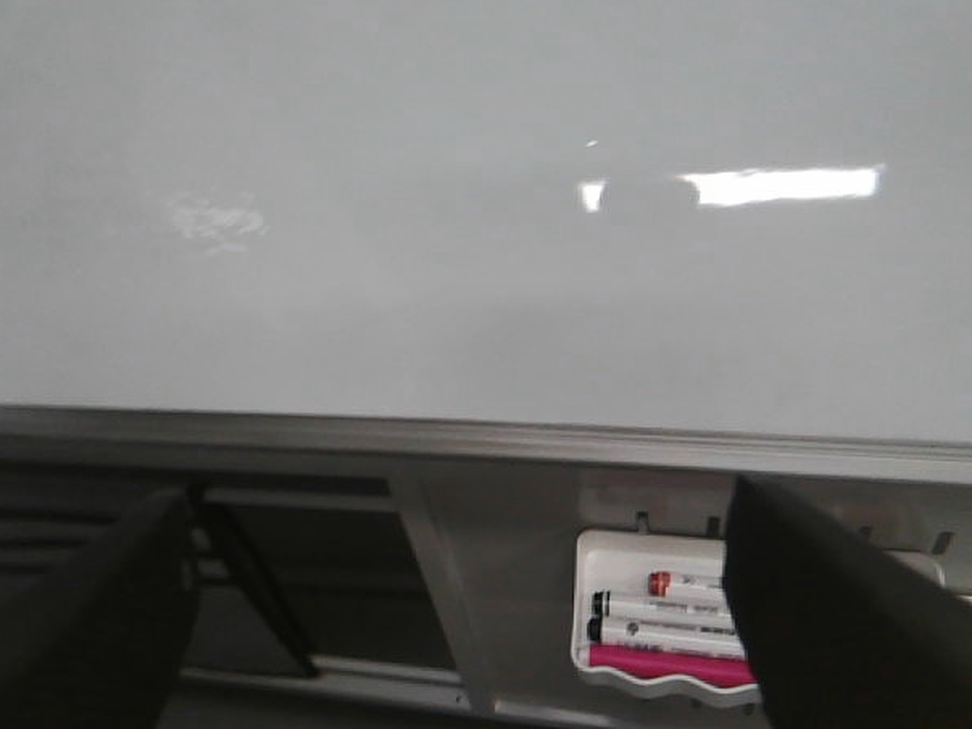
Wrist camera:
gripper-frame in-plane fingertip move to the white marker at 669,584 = 0.125 meters to the right and 0.234 meters down.
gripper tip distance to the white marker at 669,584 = 0.387 meters.
